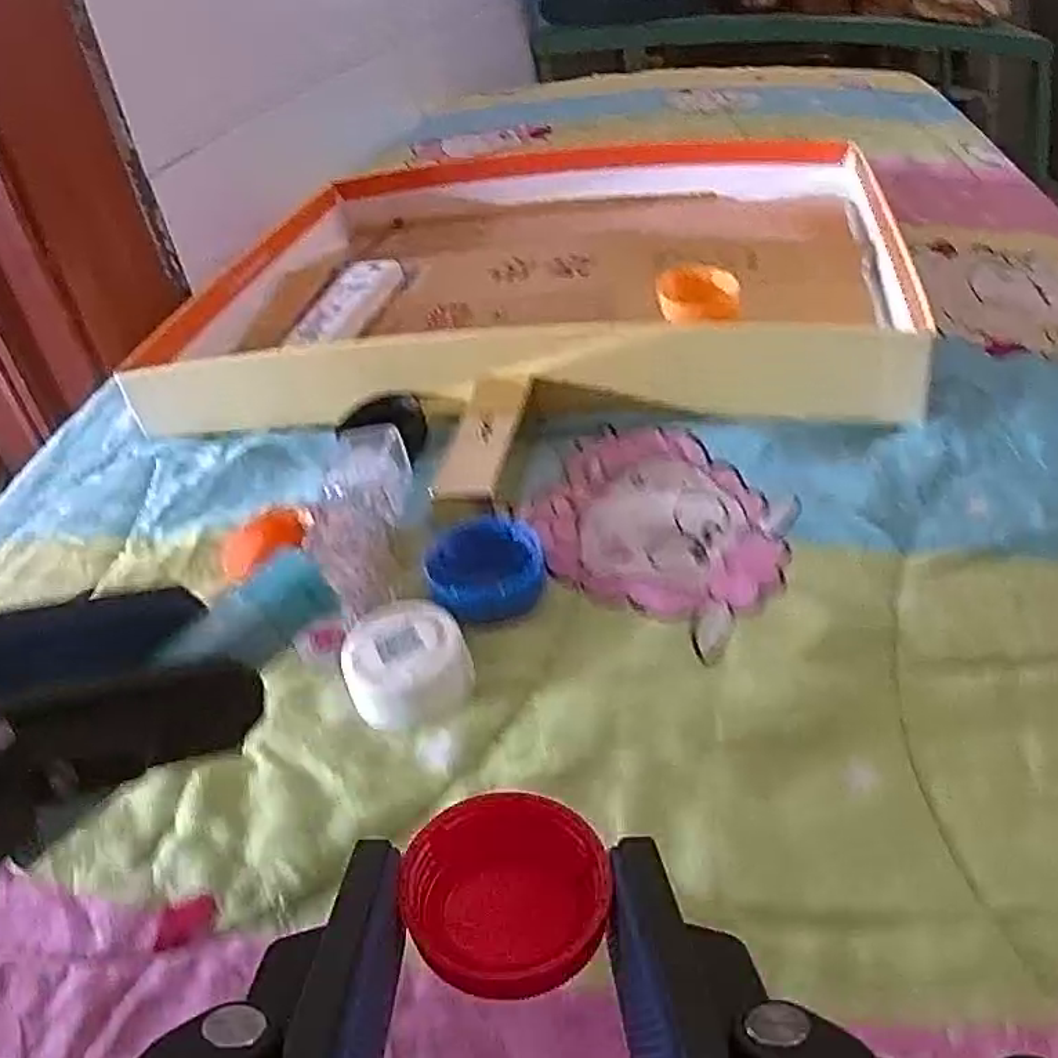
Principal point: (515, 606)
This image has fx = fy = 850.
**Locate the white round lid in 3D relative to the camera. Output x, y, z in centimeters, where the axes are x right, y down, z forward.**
(-2.4, 0.4, 19.4)

